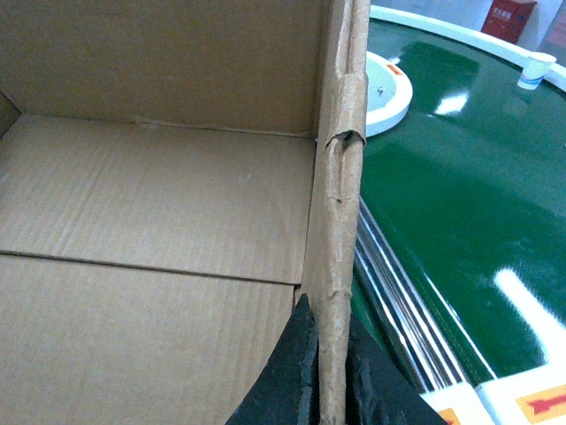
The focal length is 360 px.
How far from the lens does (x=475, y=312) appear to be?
1.561 ft

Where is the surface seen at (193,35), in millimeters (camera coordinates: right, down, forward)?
(-68, -131, 250)

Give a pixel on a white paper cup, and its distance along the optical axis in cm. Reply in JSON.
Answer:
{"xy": [532, 68], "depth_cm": 101.2}

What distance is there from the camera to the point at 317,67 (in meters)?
0.264

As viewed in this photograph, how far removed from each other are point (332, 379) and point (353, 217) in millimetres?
36

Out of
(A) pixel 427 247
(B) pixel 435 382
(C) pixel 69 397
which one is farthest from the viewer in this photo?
(A) pixel 427 247

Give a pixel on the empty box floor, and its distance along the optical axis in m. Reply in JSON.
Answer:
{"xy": [159, 204], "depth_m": 0.296}

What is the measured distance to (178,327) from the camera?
0.245 meters

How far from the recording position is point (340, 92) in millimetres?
104

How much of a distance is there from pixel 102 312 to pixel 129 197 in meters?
0.098

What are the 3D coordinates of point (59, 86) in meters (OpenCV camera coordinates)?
(-0.201, -0.117, 0.308)

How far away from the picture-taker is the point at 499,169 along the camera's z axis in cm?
72.5

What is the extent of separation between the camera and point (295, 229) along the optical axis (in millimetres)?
284

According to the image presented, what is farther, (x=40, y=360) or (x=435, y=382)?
(x=435, y=382)

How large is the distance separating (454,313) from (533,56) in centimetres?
95.6

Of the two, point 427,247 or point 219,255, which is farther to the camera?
point 427,247

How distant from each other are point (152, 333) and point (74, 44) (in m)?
0.221

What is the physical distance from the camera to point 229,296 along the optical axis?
10.09 inches

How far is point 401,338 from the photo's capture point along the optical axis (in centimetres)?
43.0
